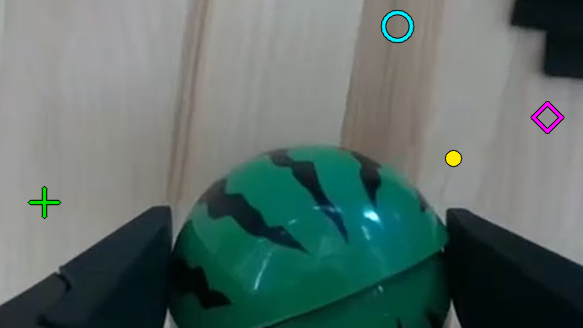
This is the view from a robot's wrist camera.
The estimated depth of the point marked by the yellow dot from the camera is 152 mm.
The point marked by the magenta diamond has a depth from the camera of 153 mm.
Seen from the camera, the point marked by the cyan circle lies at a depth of 140 mm.
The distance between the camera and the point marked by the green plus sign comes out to 137 mm.
